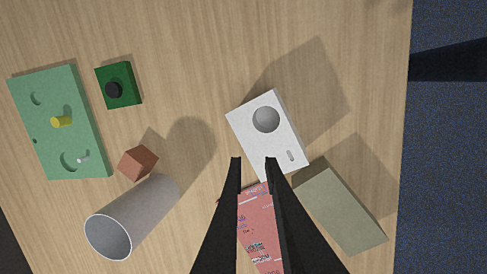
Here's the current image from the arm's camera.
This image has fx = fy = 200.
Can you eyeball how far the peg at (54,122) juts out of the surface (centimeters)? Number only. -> 2.1
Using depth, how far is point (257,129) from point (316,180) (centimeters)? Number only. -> 10.3
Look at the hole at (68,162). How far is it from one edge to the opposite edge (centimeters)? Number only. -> 4.4
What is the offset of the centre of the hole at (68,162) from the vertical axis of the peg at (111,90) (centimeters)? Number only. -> 20.1
